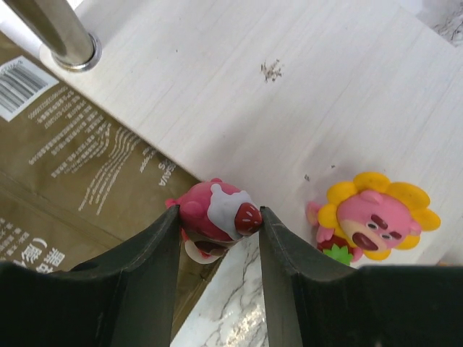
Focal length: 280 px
<question>How about the sunflower toy near 372,216, does it exceed 10 cm across? (Y/N)</question>
<answer>N</answer>
<question>which is nearer, the pink toy near 219,213 or the brown packet near 84,184</question>
<answer>the pink toy</answer>
<question>I'd like the distance from the camera to the sunflower toy near 372,216. A rough figure will do.</question>
<answer>14 cm</answer>
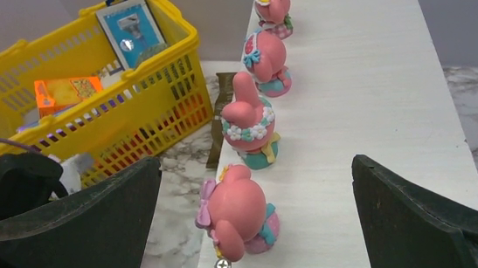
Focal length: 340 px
<question>How about the pink toy near 235,215, does it exceed 10 cm across? (Y/N)</question>
<answer>N</answer>
<question>which is nearer, the brown packet near 225,78 or the pink toy near 235,215</question>
<answer>the pink toy</answer>
